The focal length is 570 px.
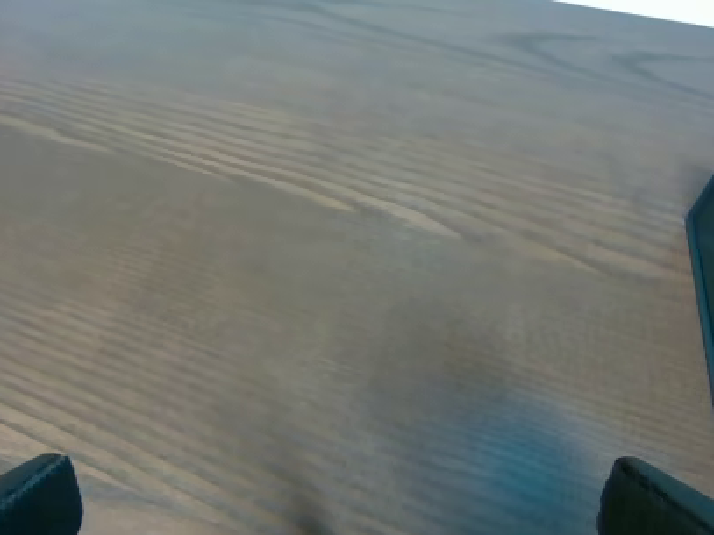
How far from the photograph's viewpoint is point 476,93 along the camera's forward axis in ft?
1.392

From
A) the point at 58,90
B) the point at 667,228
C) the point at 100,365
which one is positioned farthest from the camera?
the point at 58,90

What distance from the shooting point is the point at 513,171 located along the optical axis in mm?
363

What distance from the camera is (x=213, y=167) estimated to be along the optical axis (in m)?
0.351

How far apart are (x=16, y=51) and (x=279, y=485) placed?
404mm

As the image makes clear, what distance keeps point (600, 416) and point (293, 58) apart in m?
0.339

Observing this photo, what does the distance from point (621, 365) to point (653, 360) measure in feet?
0.054

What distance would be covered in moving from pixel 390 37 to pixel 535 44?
0.397 feet

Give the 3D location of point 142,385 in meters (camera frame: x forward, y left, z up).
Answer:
(0.247, 0.094, -0.052)

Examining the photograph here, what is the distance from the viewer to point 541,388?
25.7cm

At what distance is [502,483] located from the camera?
0.226 meters

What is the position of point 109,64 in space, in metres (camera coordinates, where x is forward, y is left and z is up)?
(0.430, 0.187, 0.154)

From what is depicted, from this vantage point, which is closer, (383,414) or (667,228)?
(383,414)

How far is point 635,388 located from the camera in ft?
0.852

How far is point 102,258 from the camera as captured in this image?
29.6 centimetres

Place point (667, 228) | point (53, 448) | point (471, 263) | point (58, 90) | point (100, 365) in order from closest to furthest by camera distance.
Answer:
point (53, 448), point (100, 365), point (471, 263), point (667, 228), point (58, 90)

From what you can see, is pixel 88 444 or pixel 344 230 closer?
pixel 88 444

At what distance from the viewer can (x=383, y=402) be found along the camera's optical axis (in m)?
0.248

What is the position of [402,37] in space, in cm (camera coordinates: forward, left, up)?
(47.7, -3.7, 18.9)

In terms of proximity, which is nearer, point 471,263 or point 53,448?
point 53,448

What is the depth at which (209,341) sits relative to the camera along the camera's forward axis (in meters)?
0.265

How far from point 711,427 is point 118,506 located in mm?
250

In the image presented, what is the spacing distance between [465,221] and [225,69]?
8.96 inches
